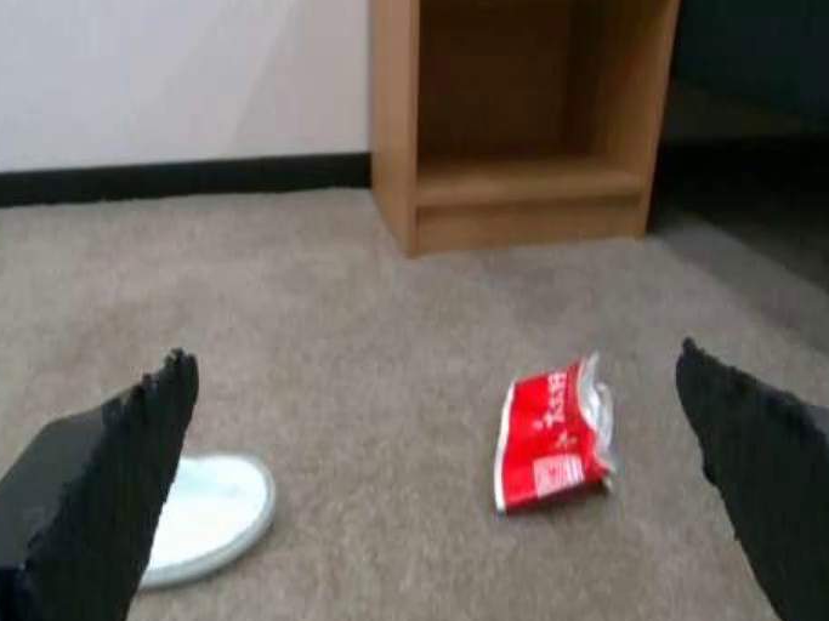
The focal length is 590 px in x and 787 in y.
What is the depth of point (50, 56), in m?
0.962
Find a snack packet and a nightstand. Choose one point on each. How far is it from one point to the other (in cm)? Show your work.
Snack packet: at (552, 434), depth ≈ 50.3 cm
Nightstand: at (527, 98), depth ≈ 112.8 cm
Gap in the image plane ≈ 45.1 cm
Depth gap = 112.8 - 50.3 = 62.5 cm
Straight-line distance = sqrt(gap in the image plane^2 + depth gap^2) = sqrt(45.1^2 + 62.5^2) = 77.1 cm
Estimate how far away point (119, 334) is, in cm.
69.6
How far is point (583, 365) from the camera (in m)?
0.510
